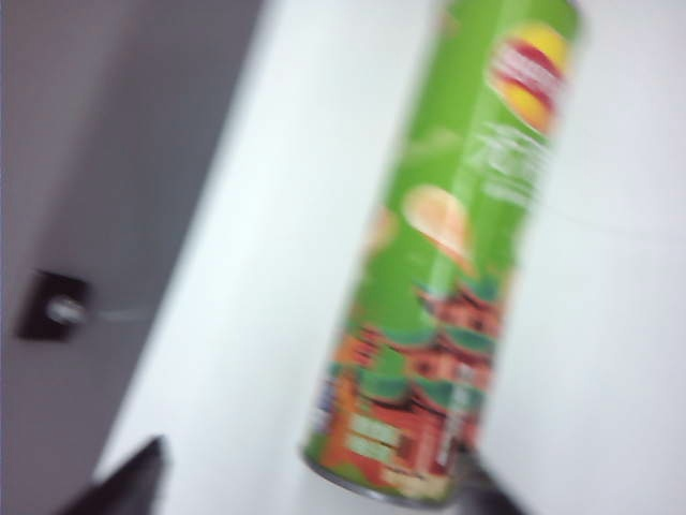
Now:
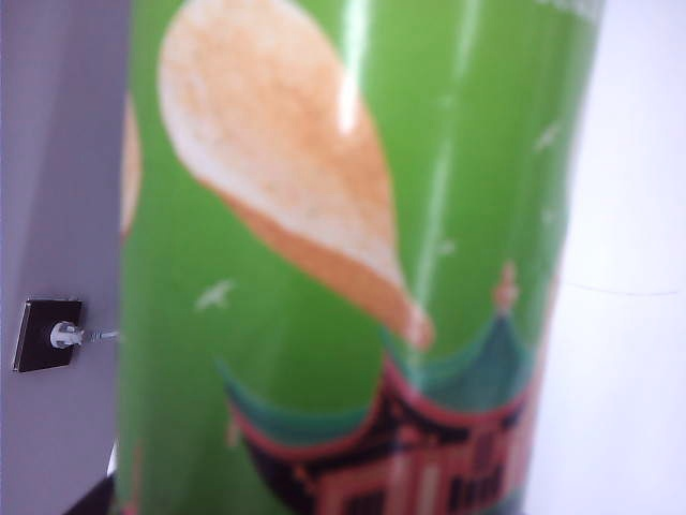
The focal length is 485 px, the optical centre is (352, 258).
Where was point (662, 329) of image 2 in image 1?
[669, 262]
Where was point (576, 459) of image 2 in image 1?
[588, 372]
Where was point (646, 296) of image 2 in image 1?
[656, 233]
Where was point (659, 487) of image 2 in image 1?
[664, 400]
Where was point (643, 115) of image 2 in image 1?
[657, 84]
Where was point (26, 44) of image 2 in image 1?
[78, 24]
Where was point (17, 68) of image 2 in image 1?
[67, 44]
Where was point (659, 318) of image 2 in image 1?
[667, 252]
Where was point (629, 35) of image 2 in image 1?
[647, 21]
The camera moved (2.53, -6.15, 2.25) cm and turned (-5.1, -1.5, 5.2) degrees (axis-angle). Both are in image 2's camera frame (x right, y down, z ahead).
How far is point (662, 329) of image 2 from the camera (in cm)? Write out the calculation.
In image 1: (669, 262)
Lens distortion: small
With the camera's turn undone = (669, 262) rotated by (5.1, 1.5, -5.2) degrees = (686, 188)
Shift in y = 188 - 329 = -141 px
Pixels from centre = 188 - 258 = -70 px
Depth = (focal length · move down - pixels from centre · move ahead) / shift = (485 · (-6.15) - (-70) · 2.25) / (-141) = (-2982.75 - (-157.5)) / (-141) = -2825.25 / (-141) = 20.0 cm
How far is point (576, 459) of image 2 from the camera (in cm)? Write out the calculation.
In image 1: (588, 372)
Lens distortion: small
With the camera's turn undone = (588, 372) rotated by (5.1, 1.5, -5.2) degrees = (608, 306)
Shift in y = 306 - 459 = -153 px
Pixels from centre = 306 - 258 = 48 px
Depth = (focal length · move down - pixels from centre · move ahead) / shift = (485 · (-6.15) - 48 · 2.25) / (-153) = (-2982.75 - 108) / (-153) = -3090.75 / (-153) = 20.2 cm
